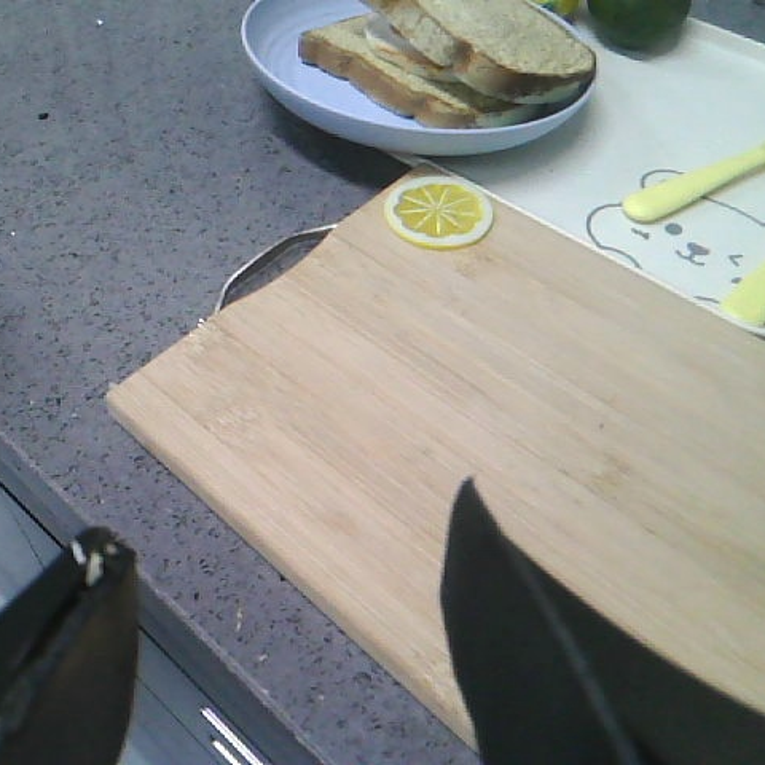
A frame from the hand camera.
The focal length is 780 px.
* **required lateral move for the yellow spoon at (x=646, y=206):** right
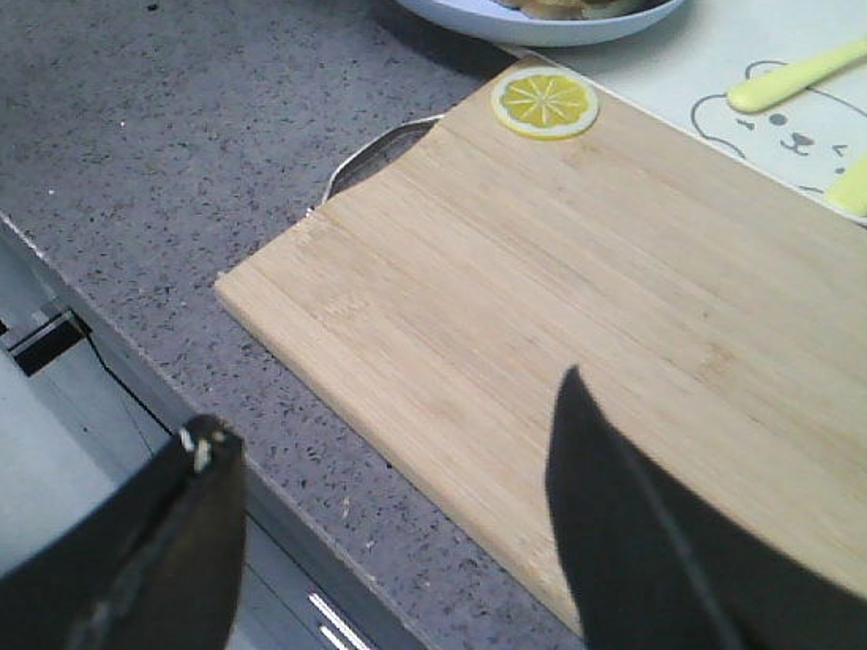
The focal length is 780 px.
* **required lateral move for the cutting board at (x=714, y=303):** right
